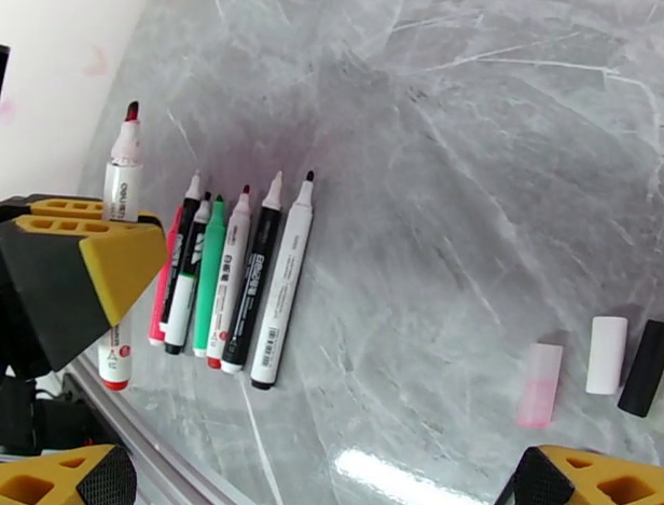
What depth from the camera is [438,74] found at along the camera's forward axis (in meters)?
0.25

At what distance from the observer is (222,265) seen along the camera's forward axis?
1.034 feet

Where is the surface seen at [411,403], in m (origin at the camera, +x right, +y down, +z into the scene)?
(0.040, 0.075, 0.220)

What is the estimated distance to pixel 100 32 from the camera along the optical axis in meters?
0.66

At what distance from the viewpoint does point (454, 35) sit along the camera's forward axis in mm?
245

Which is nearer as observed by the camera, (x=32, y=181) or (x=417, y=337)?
(x=417, y=337)

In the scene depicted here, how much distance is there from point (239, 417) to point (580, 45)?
0.31m

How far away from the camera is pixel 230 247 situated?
1.032 ft

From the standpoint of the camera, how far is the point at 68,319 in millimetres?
147

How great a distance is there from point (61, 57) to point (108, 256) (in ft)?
2.26

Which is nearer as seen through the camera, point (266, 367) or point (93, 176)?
point (266, 367)

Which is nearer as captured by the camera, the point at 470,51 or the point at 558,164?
the point at 558,164

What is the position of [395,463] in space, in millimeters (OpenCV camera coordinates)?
(33, 109, 217)

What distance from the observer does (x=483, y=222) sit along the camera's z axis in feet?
0.71

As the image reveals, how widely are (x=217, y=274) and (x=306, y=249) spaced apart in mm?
82

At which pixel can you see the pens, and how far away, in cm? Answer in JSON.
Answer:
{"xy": [235, 273], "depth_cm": 31.1}

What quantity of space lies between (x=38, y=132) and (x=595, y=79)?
0.76 meters

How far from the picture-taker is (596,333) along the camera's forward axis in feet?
0.52
